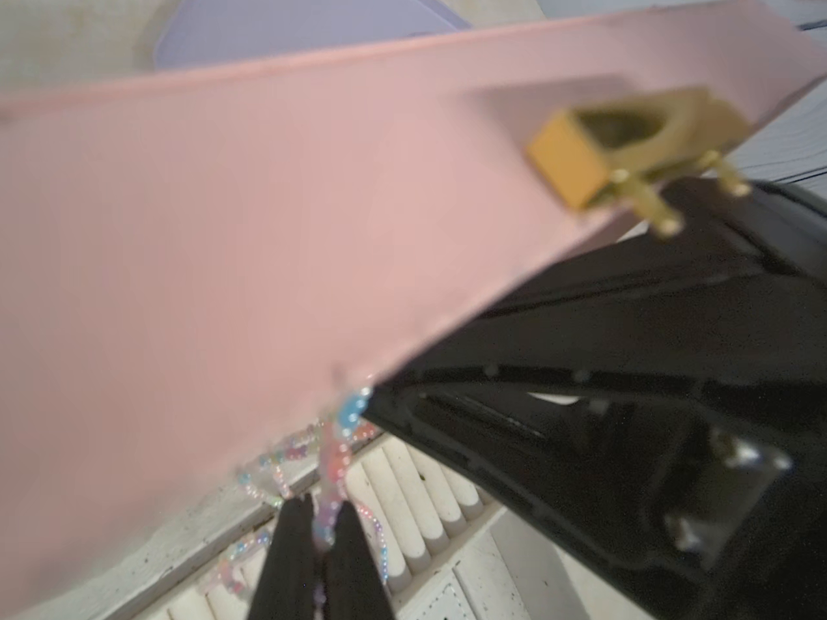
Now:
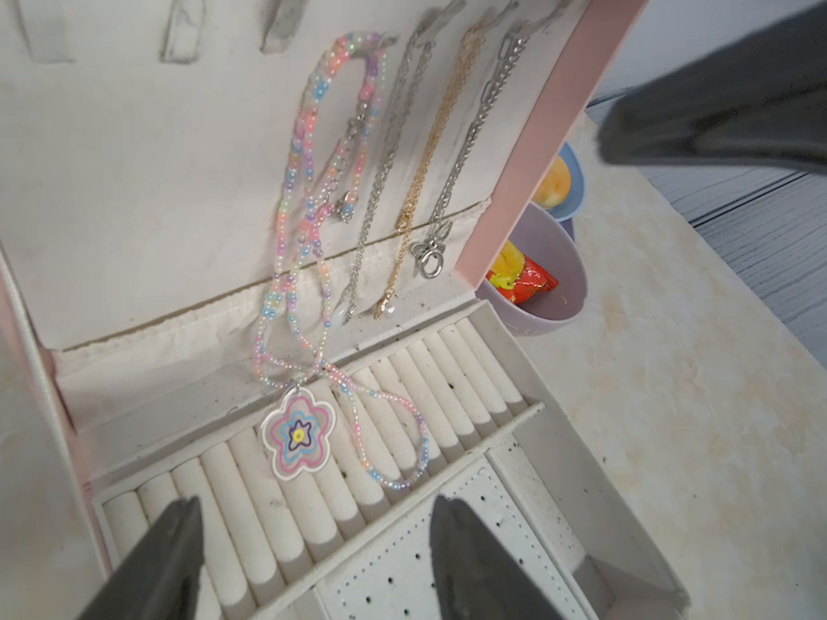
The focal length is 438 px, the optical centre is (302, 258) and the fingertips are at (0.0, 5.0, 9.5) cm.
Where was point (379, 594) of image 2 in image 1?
out of view
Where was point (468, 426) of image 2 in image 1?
[437, 528]
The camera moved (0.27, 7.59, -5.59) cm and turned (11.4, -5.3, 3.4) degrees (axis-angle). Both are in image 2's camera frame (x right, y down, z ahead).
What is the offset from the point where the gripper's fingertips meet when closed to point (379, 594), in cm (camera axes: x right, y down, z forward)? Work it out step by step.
Same point in image 1: out of view, so can't triangulate
Depth by eye ≈ 18.7 cm
Right of the camera ≈ 3.2 cm
Down from the camera ≈ 13.4 cm
Offset = (right, down, depth) − fingertips = (3.2, 13.4, 18.7) − (0.0, 5.0, 9.5) = (3.2, 8.4, 9.2) cm
Between the fingers? no
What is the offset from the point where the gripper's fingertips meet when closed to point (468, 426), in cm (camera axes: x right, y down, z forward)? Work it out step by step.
Same point in image 1: (437, 528)
Lens distortion: small
Corrected for the turn = (437, 528) rotated by (-11.4, 5.3, -3.4) degrees = (532, 670)
Parallax in y = 670 − 426 = 244 px
Pixels from centre = 670 − 258 = 412 px
Depth = (focal length × move down − pixels from centre × move ahead) / parallax = (438 × 7.59 − 412 × (-5.59)) / 244 = (3324.42 − (-2303.08)) / 244 = 5627.5 / 244 = 23.1 cm
Right of the camera ≈ 8.7 cm
Down from the camera ≈ 8.2 cm
Offset = (right, down, depth) − fingertips = (8.7, 8.2, 23.1) − (0.0, 5.0, 9.5) = (8.7, 3.2, 13.6) cm
Between the fingers? no
